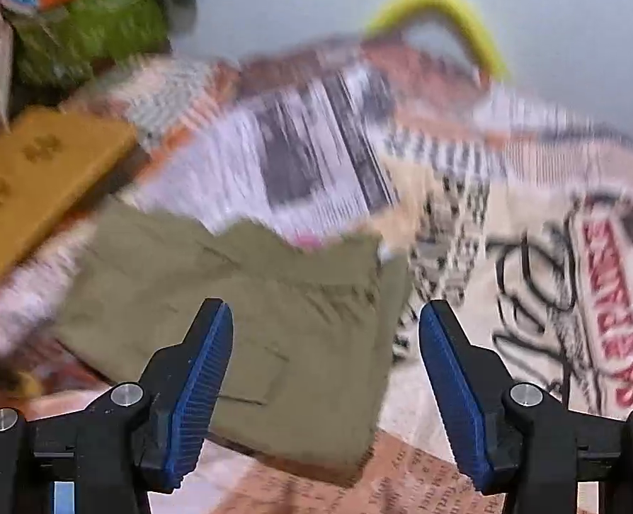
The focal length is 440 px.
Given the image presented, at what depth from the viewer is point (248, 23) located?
4.617 feet

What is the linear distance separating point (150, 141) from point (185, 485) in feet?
2.123

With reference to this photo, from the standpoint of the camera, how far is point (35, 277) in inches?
14.78

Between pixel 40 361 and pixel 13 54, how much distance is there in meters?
1.517

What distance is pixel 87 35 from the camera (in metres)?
1.141

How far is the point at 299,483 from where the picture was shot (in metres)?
0.273

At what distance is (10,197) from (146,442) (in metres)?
0.695

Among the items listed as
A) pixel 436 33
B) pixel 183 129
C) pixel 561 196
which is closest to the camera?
pixel 561 196

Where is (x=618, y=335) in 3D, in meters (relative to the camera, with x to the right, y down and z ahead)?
(0.286, 0.084, 0.343)

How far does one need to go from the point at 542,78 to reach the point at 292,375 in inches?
51.73

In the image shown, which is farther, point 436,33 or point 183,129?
point 436,33

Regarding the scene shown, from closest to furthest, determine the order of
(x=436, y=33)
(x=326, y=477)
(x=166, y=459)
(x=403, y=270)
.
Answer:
(x=166, y=459), (x=326, y=477), (x=403, y=270), (x=436, y=33)

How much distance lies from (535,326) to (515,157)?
0.241 m

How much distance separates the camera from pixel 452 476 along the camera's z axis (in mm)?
271

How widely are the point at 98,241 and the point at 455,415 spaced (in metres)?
0.438

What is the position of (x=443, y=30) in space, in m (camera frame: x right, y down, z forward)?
(0.394, -0.687, 1.177)

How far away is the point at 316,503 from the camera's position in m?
0.263

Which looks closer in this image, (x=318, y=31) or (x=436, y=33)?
(x=436, y=33)

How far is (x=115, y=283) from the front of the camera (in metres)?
0.384

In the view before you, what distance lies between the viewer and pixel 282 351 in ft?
0.998

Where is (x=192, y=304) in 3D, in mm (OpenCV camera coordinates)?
(-98, 39, 340)

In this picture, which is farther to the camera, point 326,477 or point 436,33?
point 436,33

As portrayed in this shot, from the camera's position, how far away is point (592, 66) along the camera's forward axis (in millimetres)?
1072
